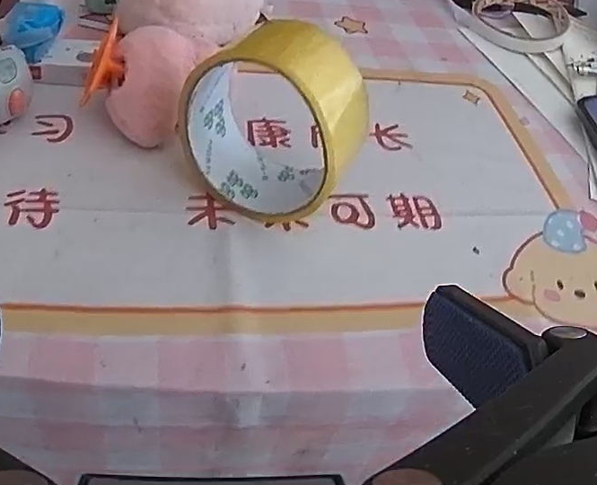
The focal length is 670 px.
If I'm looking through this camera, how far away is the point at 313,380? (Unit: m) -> 0.276 meters.
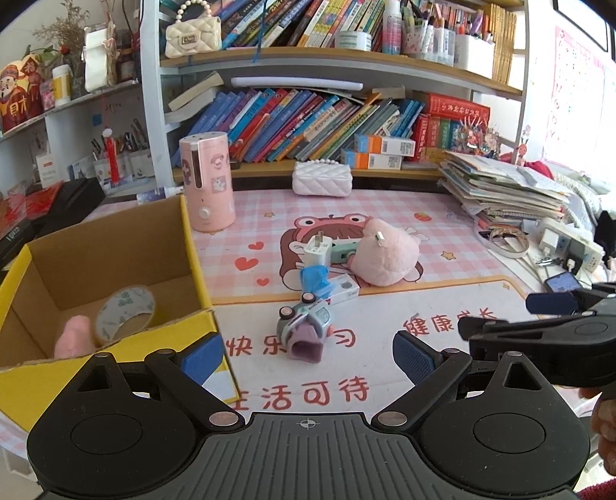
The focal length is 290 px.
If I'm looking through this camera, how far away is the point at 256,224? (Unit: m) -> 0.500 meters.
